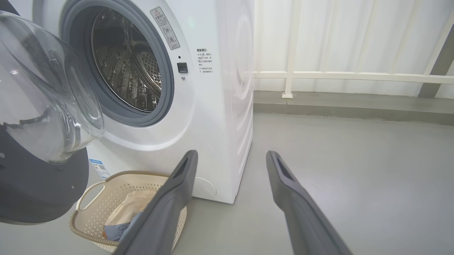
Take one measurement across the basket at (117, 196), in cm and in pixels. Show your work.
Physical size ~ 23.9 cm
Edge pixels: (86, 238), (136, 171)
Size in pixels = sqrt((136 - 86)**2 + (238 - 171)**2) = 84 px
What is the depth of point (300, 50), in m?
1.143
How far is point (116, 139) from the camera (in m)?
0.585
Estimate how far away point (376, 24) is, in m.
0.918
